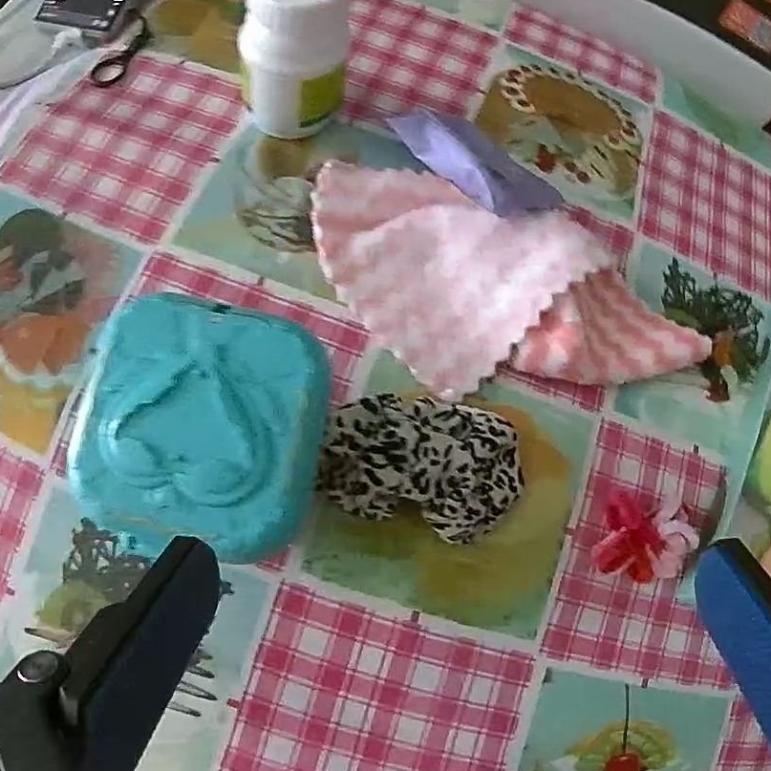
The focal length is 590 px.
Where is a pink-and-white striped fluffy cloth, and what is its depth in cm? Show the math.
Position in the image: (458, 289)
Endpoints: (478, 383), (528, 214)
Size in the image = sqrt((528 - 478)^2 + (383 - 214)^2) = 176 px
True size: about 8.7 cm
Depth = focal length * true size / size in the image = 590 * 8.7 / 176 = 29.2 cm
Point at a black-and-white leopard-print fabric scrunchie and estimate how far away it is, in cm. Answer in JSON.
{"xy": [437, 457], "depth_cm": 23.0}
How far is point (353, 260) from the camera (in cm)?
28.0
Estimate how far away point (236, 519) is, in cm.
16.3
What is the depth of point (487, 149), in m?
0.295
